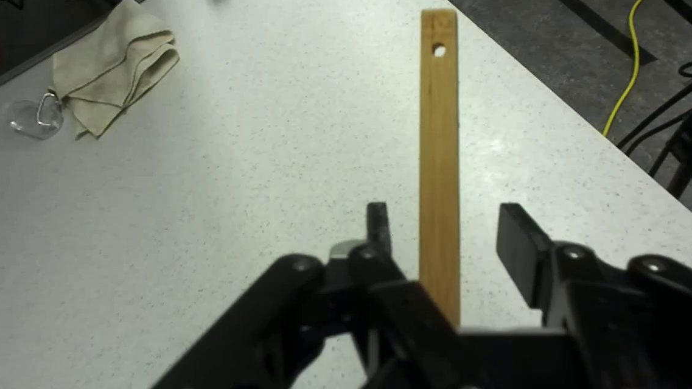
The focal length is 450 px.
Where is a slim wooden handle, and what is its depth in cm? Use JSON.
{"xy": [439, 147], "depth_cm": 15.1}
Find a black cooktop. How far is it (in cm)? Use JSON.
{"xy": [57, 6], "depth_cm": 71.0}
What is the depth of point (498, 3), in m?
1.66
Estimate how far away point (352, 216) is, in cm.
33.3
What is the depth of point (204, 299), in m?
0.34
